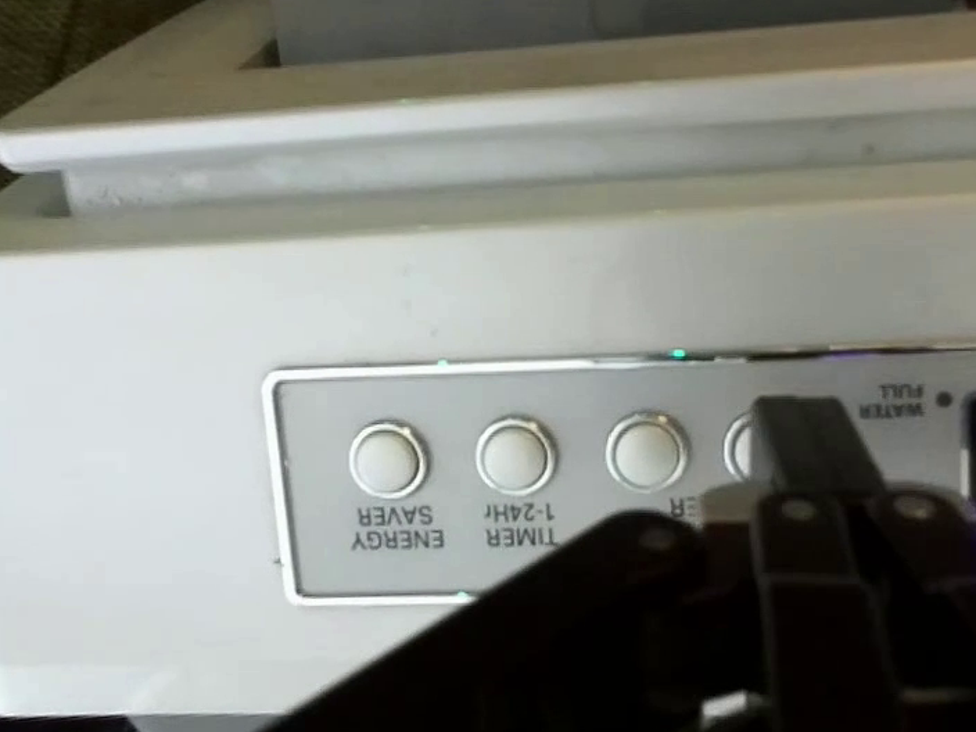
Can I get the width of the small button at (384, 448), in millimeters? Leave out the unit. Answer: 15
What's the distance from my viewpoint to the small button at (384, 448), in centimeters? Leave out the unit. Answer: 20
